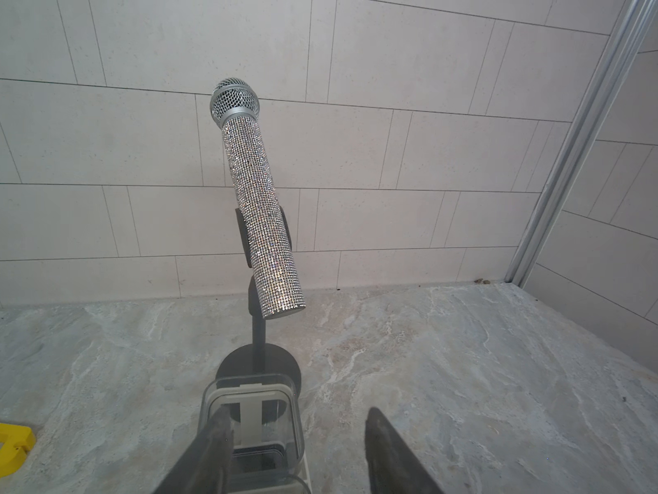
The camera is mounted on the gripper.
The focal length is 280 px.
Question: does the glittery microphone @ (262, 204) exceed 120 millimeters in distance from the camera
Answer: Yep.

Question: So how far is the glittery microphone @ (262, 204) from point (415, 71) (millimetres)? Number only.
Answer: 388

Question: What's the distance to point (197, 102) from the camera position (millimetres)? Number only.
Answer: 403

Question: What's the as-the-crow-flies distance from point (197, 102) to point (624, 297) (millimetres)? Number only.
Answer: 789

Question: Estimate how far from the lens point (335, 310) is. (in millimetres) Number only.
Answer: 504

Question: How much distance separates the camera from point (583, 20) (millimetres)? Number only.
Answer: 528

